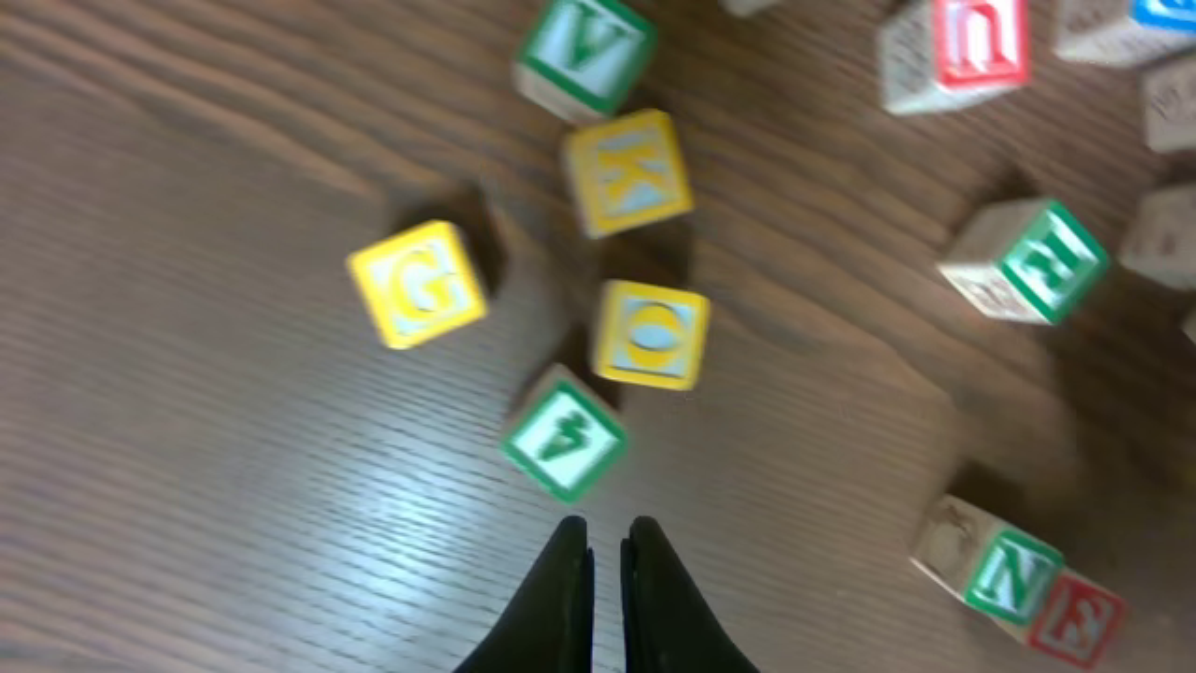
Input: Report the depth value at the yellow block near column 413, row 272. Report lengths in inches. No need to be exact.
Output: That's 7 inches.
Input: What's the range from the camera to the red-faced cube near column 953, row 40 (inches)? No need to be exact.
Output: I'd say 7 inches.
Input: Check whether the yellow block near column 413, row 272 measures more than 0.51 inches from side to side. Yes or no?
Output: Yes.
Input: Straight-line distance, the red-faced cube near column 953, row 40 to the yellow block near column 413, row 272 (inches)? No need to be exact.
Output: Close to 7 inches.
